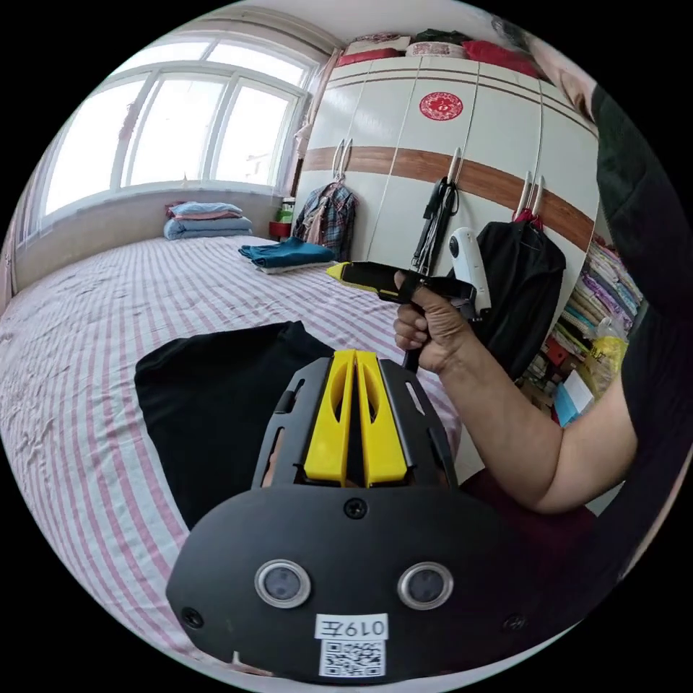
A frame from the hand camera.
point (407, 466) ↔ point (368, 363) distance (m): 0.06
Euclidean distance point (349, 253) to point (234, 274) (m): 1.21
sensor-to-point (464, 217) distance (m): 1.05
